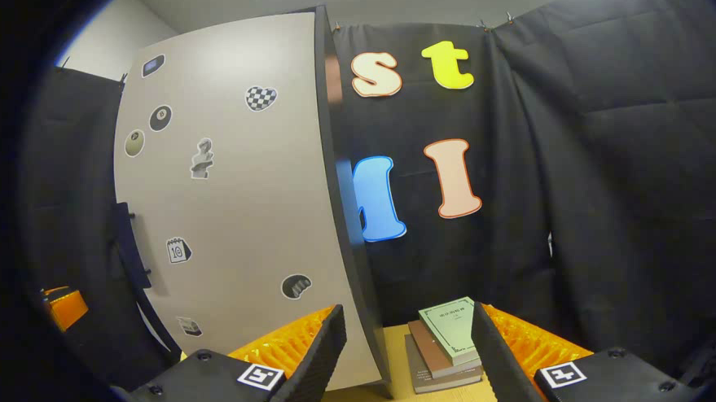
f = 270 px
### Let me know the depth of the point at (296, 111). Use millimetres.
roughly 303 mm

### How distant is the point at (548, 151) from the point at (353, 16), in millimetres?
roughly 902 mm

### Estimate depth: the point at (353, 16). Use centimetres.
roughly 77.7 cm

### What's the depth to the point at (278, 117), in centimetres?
roughly 30.5 cm

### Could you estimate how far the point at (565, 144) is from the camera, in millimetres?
roughly 532 mm

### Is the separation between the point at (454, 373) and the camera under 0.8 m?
yes

